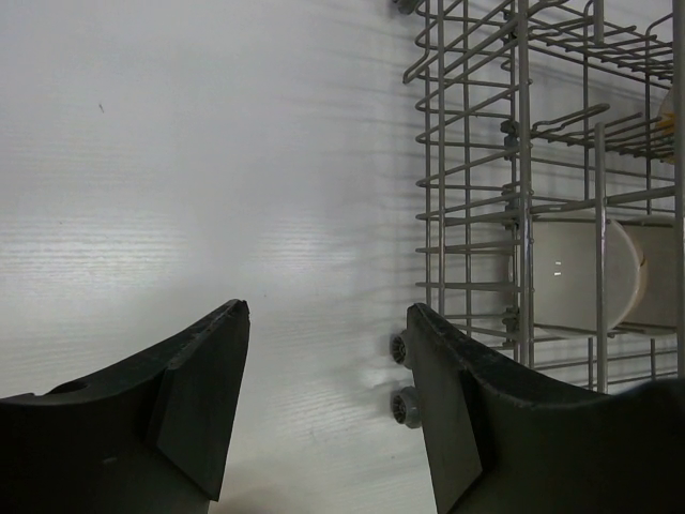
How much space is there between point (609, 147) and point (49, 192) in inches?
21.38

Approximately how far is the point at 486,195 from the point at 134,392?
0.40 metres

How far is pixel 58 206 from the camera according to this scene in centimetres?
29.0

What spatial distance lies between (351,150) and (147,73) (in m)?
0.17

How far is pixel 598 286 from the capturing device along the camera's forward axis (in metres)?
0.21

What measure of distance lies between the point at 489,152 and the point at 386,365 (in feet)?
0.78

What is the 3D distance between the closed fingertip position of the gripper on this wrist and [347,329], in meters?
0.23

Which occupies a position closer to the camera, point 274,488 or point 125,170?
point 125,170

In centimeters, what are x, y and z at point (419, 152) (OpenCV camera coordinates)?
(7.2, -10.8, 40.8)

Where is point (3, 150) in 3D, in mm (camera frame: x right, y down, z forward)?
(-230, -76, 279)

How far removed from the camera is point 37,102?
0.29 meters

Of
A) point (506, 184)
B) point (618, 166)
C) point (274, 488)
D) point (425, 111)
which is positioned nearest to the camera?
point (274, 488)

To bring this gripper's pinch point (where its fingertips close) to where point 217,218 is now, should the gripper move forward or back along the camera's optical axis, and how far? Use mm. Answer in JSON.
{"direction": "forward", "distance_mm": 183}

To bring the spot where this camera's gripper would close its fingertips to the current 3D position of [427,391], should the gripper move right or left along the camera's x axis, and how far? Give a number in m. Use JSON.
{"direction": "right", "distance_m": 0.029}

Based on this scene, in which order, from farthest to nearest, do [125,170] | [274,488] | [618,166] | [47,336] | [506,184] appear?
[618,166]
[506,184]
[274,488]
[125,170]
[47,336]

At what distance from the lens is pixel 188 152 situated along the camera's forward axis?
325 millimetres

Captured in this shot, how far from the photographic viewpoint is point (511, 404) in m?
0.06

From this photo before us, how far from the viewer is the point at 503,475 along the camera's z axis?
0.222 feet

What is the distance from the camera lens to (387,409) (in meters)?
0.38

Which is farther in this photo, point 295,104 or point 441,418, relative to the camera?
point 295,104

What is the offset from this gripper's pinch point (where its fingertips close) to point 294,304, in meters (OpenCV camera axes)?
(-0.037, 0.019, 0.204)

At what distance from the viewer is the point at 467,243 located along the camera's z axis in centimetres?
39.8

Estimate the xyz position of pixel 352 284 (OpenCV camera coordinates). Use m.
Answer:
(0.006, 0.019, 0.375)

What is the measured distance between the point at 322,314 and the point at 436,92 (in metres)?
0.22

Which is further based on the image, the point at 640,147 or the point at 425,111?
the point at 640,147

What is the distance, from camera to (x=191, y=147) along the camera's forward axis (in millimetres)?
326

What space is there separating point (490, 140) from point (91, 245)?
37.1cm
